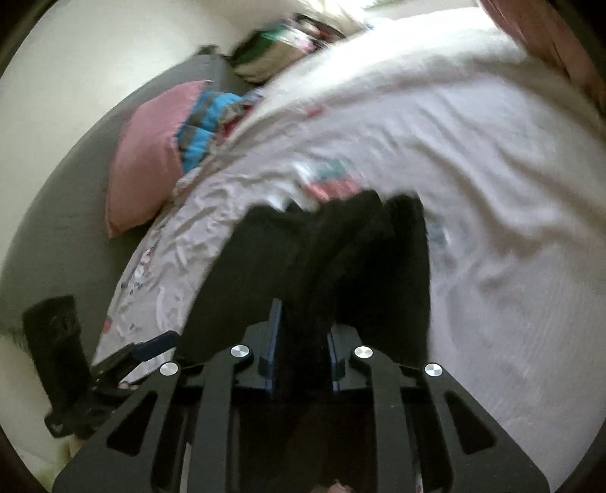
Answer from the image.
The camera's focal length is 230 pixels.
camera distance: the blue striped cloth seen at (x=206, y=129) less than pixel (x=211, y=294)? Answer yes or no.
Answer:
no
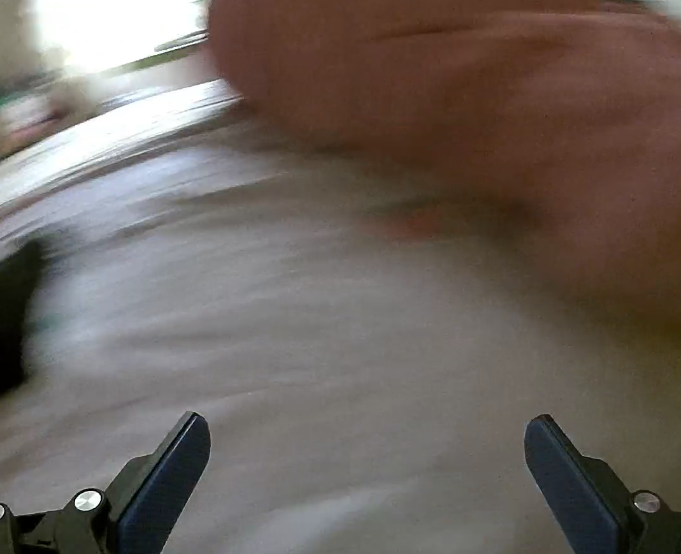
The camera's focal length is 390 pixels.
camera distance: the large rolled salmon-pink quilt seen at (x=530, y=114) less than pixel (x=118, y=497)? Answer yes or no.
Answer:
no
